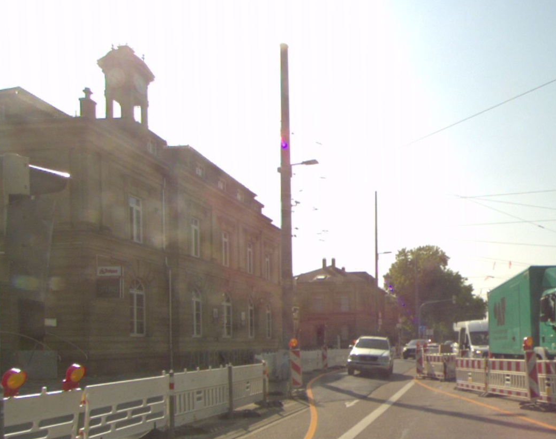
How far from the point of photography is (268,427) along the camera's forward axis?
32.1 feet

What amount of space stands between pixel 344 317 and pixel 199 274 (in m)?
41.1

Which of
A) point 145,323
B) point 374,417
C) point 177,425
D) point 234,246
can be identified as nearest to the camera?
point 177,425

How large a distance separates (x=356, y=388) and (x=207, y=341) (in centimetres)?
1466

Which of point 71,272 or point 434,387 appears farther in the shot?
point 71,272

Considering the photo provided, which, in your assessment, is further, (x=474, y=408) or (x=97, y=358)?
(x=97, y=358)

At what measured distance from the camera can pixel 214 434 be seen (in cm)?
922

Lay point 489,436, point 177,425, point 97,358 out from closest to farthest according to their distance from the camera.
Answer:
point 489,436, point 177,425, point 97,358

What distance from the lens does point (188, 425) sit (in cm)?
912

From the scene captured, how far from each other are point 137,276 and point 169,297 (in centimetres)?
207

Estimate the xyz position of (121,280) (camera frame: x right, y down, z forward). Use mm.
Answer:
(-6468, 2863, 24584)

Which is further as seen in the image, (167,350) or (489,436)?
(167,350)

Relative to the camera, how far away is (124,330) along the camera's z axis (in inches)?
954

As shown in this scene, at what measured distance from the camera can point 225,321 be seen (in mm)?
31907

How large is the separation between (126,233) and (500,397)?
19.7 m

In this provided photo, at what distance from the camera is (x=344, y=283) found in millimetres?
68176

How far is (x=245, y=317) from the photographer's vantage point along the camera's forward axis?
3351 cm

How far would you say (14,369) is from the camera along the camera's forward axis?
833 inches

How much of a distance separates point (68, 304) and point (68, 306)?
3.1 inches

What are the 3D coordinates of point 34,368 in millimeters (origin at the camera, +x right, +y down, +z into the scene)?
(-8616, 5673, 20846)

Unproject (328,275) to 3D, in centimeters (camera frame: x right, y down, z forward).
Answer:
(695, 755, 7086)

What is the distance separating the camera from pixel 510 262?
23010 millimetres

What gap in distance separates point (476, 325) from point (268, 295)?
18.3 metres
